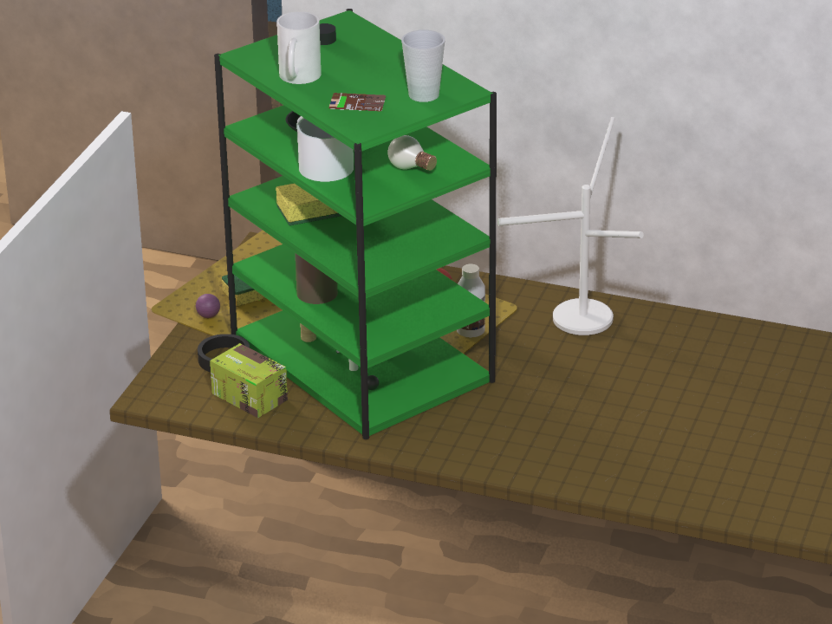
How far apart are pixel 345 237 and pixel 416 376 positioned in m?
0.297

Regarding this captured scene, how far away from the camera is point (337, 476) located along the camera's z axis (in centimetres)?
544.6

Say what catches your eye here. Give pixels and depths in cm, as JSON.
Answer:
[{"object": "cap", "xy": [327, 34], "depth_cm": 433.5}, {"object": "mug", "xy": [321, 153], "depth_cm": 420.5}]

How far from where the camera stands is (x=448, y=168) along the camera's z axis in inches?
167.87

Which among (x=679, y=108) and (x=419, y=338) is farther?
(x=679, y=108)

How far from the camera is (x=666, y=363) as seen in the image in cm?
453.9

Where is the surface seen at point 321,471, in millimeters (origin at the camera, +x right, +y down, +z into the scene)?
(-200, 335, 5463)

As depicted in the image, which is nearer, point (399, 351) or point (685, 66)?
point (399, 351)

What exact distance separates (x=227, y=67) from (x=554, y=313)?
2.550 feet

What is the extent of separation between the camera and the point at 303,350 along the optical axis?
4.556m

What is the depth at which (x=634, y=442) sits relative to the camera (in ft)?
14.239

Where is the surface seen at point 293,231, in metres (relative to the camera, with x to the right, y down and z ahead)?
(-0.206, -0.135, 4.366)

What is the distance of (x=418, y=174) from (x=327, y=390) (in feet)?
1.447

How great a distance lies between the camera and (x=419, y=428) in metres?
4.382

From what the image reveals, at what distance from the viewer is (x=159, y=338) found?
19.364ft

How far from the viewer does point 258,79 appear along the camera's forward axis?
13.926 feet

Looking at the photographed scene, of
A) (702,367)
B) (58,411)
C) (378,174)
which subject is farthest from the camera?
(58,411)

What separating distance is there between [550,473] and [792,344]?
1.915 ft
